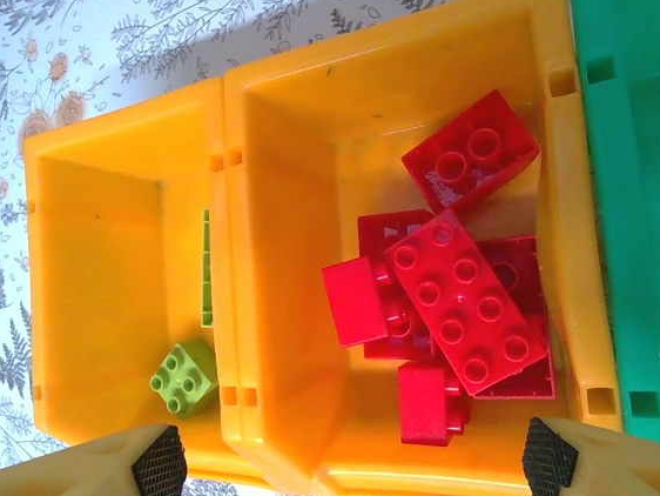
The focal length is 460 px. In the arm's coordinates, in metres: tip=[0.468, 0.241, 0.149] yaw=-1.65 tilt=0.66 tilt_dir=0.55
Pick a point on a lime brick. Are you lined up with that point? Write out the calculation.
Lime brick: at (184, 377)
Spot straight below the gripper: (454, 373)
Error right in the picture ≈ -0.148 m
Error up in the picture ≈ -0.011 m
Picture right, in the arm's axes = (cos(yaw), sin(yaw)) = (cos(-1.65), sin(-1.65)) = (-0.079, -0.997)
Picture up, in the arm's axes = (-sin(yaw), cos(yaw)) = (0.997, -0.079)
Move = error right × picture right + error up × picture up = -0.148 × (-0.079, -0.997) + (-0.011) × (0.997, -0.079) = (0.001, 0.148) m
Goal = tip + move = (0.468, 0.241) + (0.001, 0.148) = (0.469, 0.389) m
Distance to move = √(0.001² + 0.148²) = 0.148 m
Lined up (within 0.02 m)? 0.148 ≥ 0.02, so no
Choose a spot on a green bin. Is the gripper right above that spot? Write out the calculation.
Green bin: at (610, 221)
Spot straight below the gripper: (454, 373)
Error right in the picture ≈ 0.053 m
Error up in the picture ≈ 0.048 m
Picture right, in the arm's axes = (cos(yaw), sin(yaw)) = (cos(-1.65), sin(-1.65)) = (-0.079, -0.997)
Picture up, in the arm's axes = (-sin(yaw), cos(yaw)) = (0.997, -0.079)
Move = error right × picture right + error up × picture up = 0.053 × (-0.079, -0.997) + 0.048 × (0.997, -0.079) = (0.044, -0.057) m
Goal = tip + move = (0.468, 0.241) + (0.044, -0.057) = (0.512, 0.184) m
Distance to move = √(0.044² + (-0.057)²) = 0.072 m
Lined up (within 0.02 m)? 0.072 ≥ 0.02, so no
